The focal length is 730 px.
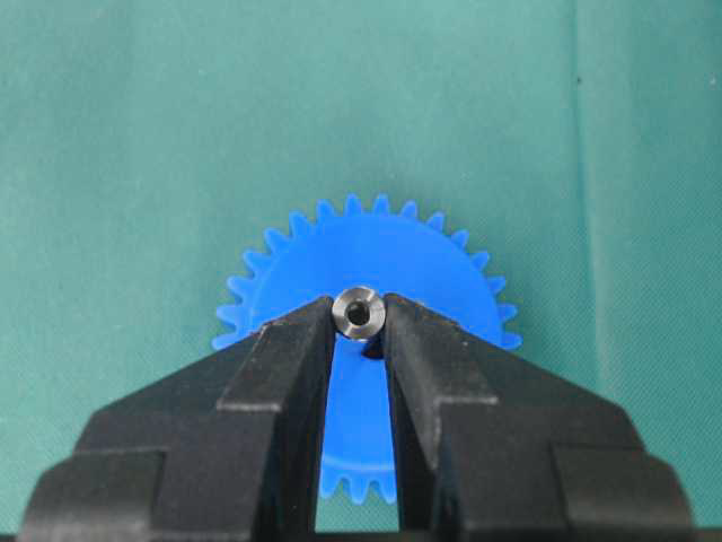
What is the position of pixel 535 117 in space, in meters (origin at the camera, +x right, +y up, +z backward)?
(0.068, 0.062, -0.278)

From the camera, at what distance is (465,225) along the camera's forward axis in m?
0.267

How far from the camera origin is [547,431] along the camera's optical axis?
0.084m

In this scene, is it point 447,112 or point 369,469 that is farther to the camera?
point 447,112

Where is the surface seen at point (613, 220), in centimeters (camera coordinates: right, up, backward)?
(9.6, 2.3, -27.3)

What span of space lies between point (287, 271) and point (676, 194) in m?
0.159

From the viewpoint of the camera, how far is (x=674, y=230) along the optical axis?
275 millimetres

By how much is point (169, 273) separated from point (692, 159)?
0.200 metres

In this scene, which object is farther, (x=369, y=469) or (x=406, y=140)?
(x=406, y=140)

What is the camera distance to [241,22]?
27.3cm

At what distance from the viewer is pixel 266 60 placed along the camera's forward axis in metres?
0.272

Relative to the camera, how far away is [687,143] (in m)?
0.282

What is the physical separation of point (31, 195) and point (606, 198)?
0.680 ft

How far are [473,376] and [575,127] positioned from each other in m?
0.205

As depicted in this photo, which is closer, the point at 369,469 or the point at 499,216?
the point at 369,469

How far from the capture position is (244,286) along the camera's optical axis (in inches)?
8.68

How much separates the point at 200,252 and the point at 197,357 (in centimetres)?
3.7

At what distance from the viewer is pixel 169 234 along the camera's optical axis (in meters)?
0.256

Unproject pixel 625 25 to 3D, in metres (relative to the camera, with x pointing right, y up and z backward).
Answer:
(0.106, 0.101, -0.288)

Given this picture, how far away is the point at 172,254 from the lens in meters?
0.254

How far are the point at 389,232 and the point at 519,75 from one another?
0.105 metres
